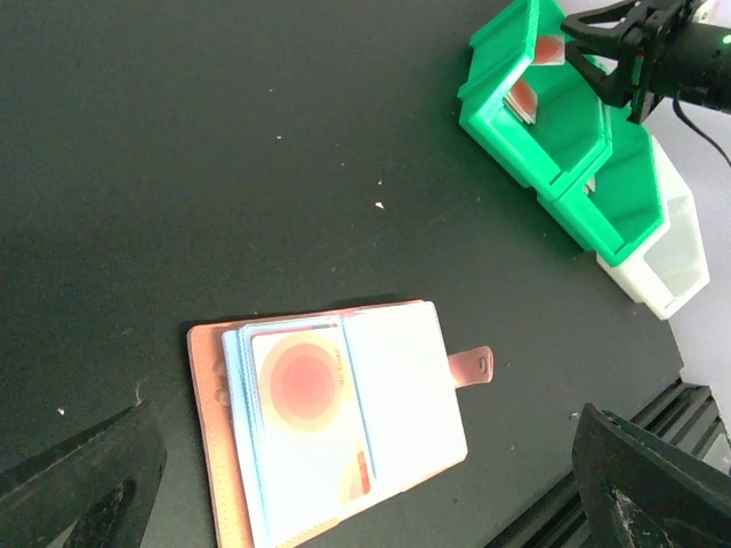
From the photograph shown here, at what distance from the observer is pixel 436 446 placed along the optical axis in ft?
0.839

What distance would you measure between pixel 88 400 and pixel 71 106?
0.126 m

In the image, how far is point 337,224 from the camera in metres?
0.274

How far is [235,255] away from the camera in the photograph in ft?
0.735

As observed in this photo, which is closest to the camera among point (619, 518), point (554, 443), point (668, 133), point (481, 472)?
point (619, 518)

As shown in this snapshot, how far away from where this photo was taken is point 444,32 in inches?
17.09

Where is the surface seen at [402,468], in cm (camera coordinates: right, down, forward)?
(1.9, 10.2, 23.9)

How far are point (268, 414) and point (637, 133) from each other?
0.536 m

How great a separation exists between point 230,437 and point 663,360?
570 mm

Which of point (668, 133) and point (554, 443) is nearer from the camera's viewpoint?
point (554, 443)

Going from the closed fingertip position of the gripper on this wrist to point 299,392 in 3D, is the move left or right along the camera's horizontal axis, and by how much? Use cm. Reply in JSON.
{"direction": "left", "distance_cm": 3.2}

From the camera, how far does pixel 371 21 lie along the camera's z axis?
0.359 m

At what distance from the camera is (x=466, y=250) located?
0.352 meters

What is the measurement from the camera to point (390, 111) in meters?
0.340

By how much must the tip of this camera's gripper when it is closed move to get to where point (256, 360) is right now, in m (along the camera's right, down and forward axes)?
(-0.050, 0.004, 0.105)

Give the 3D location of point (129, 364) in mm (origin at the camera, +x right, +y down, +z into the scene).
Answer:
(-96, 35, 180)

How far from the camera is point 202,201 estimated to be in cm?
22.0

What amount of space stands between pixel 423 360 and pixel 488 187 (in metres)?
0.204

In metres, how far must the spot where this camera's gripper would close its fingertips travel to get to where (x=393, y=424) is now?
0.155

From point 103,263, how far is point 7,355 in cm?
4.7

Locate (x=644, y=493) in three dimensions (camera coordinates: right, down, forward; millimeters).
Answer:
(44, 35, 71)

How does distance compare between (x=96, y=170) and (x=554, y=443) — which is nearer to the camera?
(x=96, y=170)

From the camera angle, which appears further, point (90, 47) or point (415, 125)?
point (415, 125)

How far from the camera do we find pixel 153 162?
0.210 meters

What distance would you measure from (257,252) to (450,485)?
0.591 ft

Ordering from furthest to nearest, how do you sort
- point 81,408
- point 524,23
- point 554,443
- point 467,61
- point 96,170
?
point 467,61 > point 524,23 > point 554,443 > point 96,170 > point 81,408

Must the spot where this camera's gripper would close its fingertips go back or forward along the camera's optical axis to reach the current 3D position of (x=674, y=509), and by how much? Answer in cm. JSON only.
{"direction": "back", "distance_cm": 3.1}
